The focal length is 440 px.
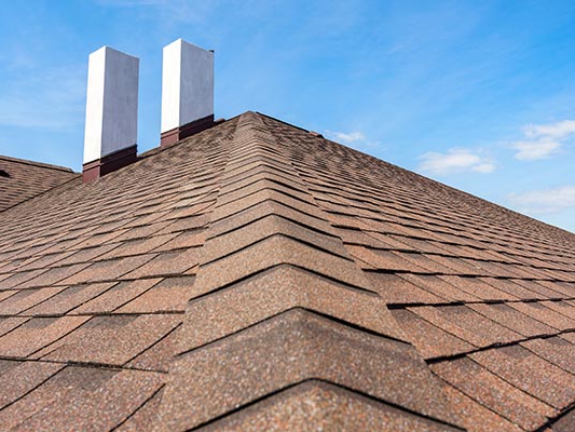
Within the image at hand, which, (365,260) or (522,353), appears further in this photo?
(365,260)

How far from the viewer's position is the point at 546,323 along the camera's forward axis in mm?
2093

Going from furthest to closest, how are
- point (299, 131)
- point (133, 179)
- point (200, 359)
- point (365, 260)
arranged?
point (299, 131)
point (133, 179)
point (365, 260)
point (200, 359)

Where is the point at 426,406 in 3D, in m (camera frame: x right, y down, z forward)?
(0.29, 0.40, 0.92)

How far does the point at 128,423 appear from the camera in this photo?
101 centimetres

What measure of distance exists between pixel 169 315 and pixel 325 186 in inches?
84.9

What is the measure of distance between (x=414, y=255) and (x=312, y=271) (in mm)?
1277

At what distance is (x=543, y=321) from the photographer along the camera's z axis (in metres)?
2.11

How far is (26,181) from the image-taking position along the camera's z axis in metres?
11.0

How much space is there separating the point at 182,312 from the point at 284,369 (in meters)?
0.65

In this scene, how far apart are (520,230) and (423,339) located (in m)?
6.23

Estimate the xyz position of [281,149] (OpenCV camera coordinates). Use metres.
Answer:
(-0.06, -0.68, 4.54)

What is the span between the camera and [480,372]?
128cm

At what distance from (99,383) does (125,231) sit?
1.96 metres

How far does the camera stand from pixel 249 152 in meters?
3.82

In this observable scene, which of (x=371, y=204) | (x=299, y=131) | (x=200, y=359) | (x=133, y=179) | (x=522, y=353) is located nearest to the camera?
(x=200, y=359)

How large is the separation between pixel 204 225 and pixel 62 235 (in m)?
2.35

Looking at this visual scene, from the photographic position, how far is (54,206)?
6594 millimetres

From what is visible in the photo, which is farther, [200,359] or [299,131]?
[299,131]

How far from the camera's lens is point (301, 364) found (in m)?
0.89

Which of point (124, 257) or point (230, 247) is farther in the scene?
point (124, 257)

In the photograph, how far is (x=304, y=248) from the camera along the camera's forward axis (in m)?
1.54

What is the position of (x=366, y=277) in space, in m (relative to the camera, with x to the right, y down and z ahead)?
(0.29, 0.23, 1.63)
